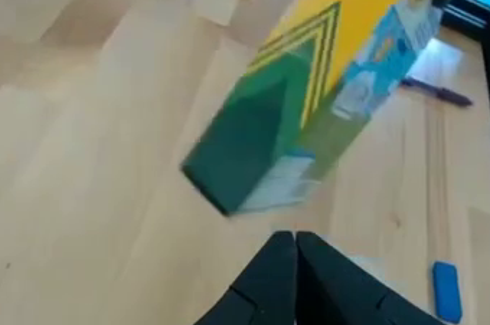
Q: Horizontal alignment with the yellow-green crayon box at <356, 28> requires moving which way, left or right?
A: Right.
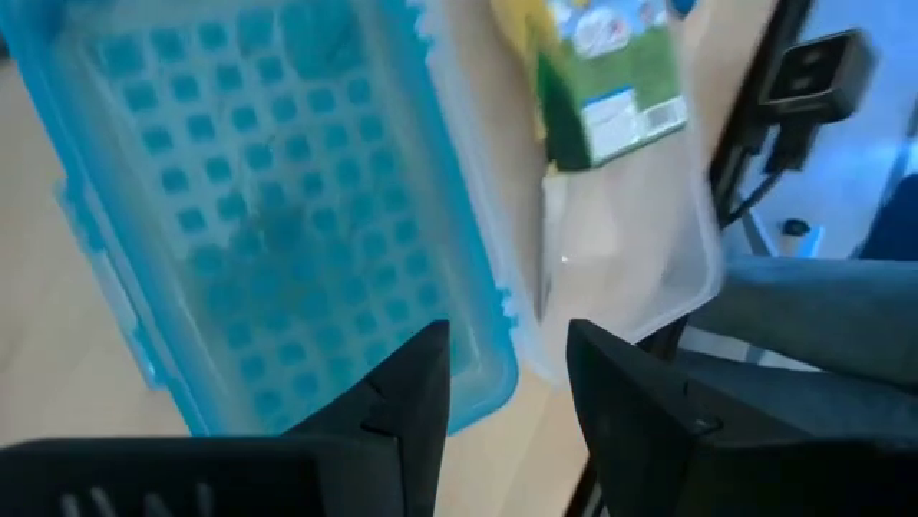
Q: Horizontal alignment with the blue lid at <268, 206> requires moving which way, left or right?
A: Left.
